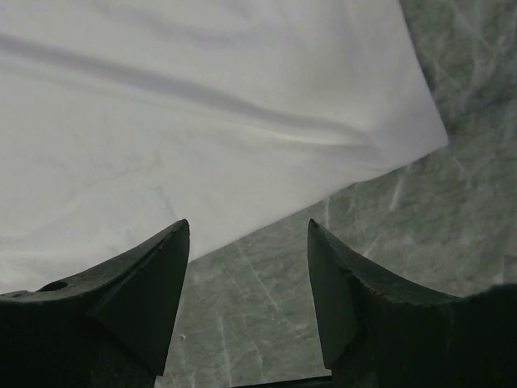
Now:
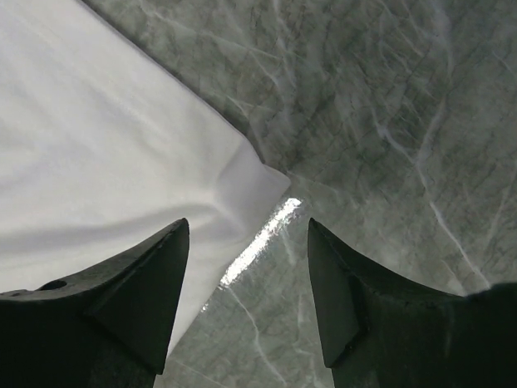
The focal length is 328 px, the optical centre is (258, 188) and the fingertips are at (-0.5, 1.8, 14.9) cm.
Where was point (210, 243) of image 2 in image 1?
[352, 161]
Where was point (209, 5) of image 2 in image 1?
out of view
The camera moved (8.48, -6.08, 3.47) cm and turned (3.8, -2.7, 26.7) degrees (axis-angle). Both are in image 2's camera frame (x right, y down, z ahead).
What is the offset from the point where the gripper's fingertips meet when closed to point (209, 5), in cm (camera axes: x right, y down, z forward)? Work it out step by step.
Match in image 1: out of view, so can't triangulate
Depth by eye ≈ 13.8 cm
Right of the camera = (x − centre x) × depth / focal length = (209 − 258) × 13.8 / 328 = -2.1 cm
Down from the camera = (y − centre y) × depth / focal length = (5 − 188) × 13.8 / 328 = -7.7 cm
From the fingertips = (right, down, depth) − fingertips = (-2.1, -7.7, 13.8) − (-0.5, 1.8, 14.9) = (-1.6, -9.5, -1.1) cm
Between the fingers? no
